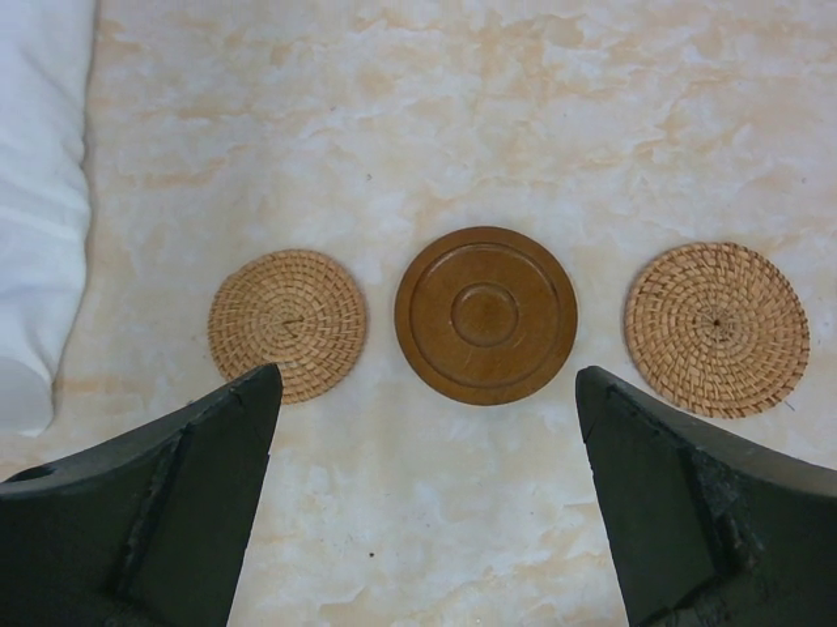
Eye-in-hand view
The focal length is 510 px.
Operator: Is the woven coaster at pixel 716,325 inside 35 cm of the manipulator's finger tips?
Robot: yes
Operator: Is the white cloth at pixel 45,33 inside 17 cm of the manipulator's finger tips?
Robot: no
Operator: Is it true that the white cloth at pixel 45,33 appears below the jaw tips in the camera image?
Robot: no
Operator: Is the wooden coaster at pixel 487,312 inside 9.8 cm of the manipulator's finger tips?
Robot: no
